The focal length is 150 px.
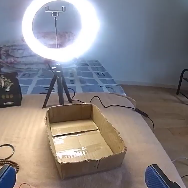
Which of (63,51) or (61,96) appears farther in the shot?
(61,96)

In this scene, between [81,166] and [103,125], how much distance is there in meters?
0.19

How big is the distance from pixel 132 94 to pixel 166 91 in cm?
60.0

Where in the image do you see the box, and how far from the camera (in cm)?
(83, 137), 46.0 cm

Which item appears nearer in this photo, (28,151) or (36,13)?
(28,151)

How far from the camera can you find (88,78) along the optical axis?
3.609 ft

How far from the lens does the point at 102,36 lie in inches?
68.39

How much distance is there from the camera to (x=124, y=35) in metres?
1.75

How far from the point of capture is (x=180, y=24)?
1.74 m

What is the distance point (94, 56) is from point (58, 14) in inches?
53.35

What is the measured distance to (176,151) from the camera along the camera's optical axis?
88.0 centimetres

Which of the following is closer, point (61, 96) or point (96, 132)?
point (96, 132)

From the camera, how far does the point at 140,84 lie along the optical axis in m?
2.04

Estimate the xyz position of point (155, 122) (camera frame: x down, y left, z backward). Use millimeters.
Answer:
(219, -513, -1202)

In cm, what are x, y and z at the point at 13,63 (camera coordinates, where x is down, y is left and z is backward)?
(-29.6, 69.3, -119.9)

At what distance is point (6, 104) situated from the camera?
2.011ft

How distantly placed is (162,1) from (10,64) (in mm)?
1906

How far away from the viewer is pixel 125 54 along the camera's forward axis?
1858 mm
